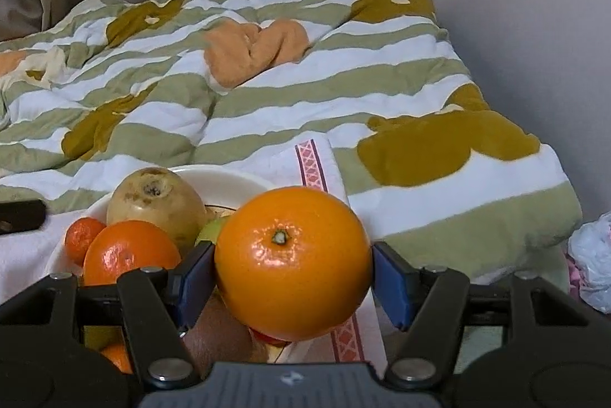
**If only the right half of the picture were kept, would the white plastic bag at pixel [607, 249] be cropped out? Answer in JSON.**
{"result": "no"}

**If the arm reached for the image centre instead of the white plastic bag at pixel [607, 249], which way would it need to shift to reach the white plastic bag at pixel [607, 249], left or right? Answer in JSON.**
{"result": "right"}

